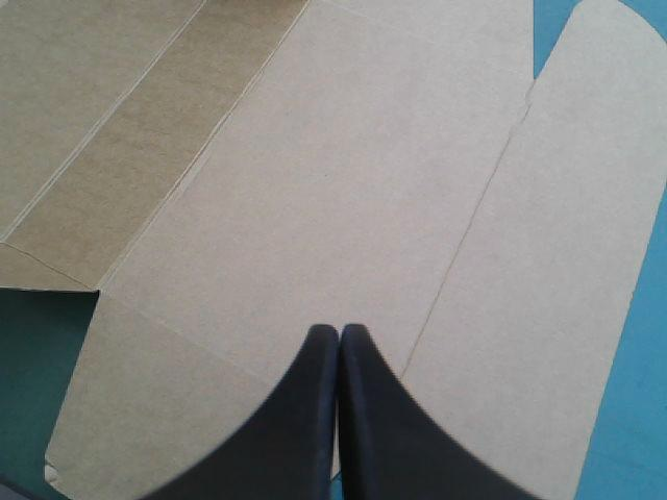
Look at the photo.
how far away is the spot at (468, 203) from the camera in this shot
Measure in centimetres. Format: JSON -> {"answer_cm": 33.7}
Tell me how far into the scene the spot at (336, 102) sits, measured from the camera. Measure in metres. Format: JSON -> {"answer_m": 0.382}
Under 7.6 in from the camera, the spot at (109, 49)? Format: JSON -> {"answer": false}
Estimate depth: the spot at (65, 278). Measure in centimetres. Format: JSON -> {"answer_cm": 33.6}
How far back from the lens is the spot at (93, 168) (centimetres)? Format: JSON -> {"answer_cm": 37.2}
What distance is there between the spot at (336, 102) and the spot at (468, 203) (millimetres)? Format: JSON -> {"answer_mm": 124}
